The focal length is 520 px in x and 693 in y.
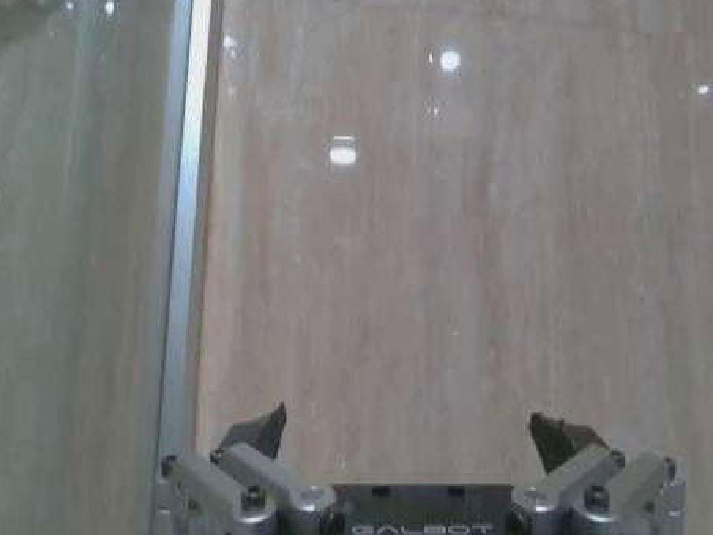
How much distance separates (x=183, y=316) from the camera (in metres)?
0.570

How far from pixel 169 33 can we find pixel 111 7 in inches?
3.02

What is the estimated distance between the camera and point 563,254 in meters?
0.644

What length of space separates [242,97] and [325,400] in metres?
0.309

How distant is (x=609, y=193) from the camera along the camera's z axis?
66.2 centimetres

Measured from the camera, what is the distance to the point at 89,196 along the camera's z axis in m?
0.580

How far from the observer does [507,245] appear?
64.3 centimetres

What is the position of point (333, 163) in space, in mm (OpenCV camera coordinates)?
(-31, -99, 651)

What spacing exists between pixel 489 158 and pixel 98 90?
484 mm

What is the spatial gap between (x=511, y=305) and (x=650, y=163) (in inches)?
10.03

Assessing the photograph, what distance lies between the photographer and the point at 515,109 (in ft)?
2.213

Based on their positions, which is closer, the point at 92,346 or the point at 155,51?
the point at 92,346

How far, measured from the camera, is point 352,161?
65.2 centimetres

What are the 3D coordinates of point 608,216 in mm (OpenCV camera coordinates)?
(331, -50, 656)

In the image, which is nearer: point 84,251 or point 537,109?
point 84,251

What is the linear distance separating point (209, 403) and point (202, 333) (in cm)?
6.1

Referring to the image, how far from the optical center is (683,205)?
2.171 ft

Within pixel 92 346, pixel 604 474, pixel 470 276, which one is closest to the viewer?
pixel 604 474

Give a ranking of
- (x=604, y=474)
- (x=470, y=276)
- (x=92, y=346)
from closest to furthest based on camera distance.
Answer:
(x=604, y=474), (x=92, y=346), (x=470, y=276)

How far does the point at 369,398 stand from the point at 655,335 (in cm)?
37.4

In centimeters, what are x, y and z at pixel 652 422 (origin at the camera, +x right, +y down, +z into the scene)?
(36.6, 14.4, 61.1)

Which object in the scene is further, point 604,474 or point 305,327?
point 305,327

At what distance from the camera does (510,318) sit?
2.050 feet
